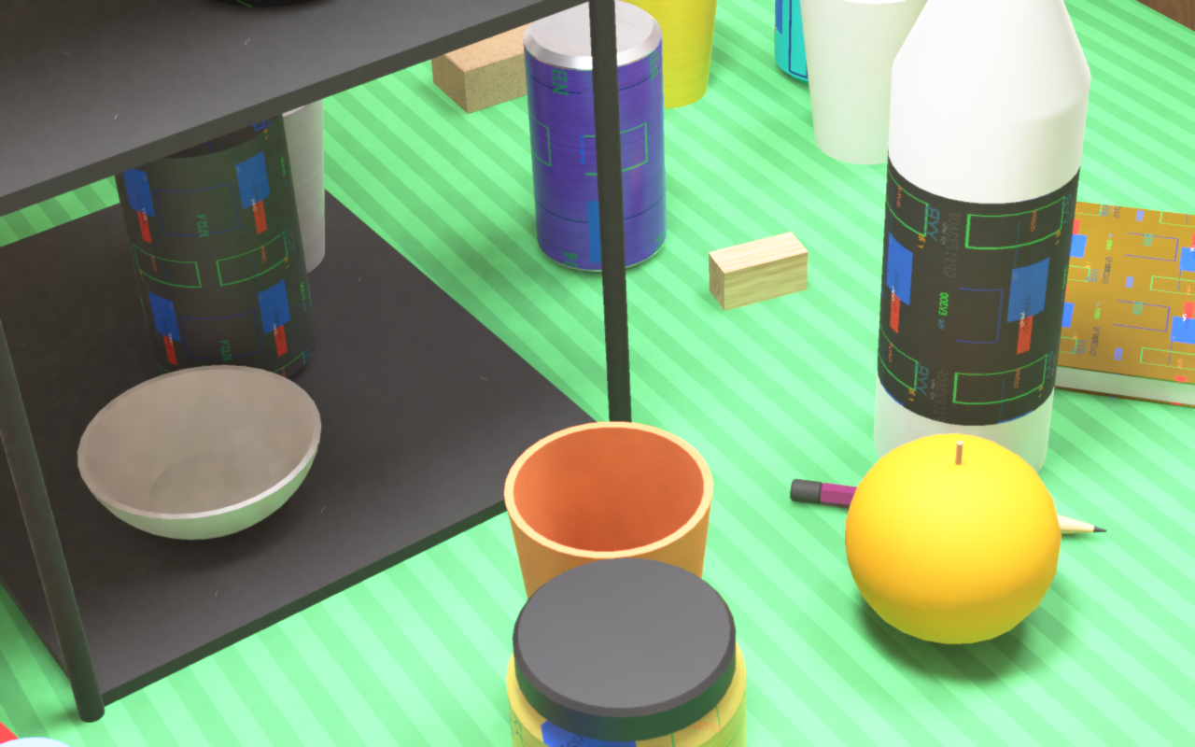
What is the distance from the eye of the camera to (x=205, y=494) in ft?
2.931

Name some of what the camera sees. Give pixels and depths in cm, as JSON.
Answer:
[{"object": "bowl", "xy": [201, 450], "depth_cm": 91.6}, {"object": "block", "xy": [757, 271], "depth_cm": 99.7}]

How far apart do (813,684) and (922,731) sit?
1.84 inches

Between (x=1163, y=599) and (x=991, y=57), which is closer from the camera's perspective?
(x=991, y=57)

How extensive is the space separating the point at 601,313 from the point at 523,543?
29.8 cm

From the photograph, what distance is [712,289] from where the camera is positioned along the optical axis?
3.321 feet

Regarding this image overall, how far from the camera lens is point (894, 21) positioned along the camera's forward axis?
104.1 centimetres

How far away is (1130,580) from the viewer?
84.4 centimetres

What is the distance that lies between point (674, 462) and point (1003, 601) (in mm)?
137

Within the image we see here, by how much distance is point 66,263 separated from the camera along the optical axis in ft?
3.435

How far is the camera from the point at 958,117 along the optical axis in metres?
0.778

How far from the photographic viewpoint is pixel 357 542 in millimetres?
871

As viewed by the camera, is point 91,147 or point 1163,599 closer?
point 91,147

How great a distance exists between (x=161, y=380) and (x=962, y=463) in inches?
13.95

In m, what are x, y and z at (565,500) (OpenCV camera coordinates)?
(-0.012, 0.047, 0.771)

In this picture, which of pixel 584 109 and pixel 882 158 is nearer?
pixel 584 109

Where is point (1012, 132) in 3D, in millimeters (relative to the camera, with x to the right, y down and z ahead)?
(156, -91, 777)

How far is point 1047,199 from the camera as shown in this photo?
80.1cm
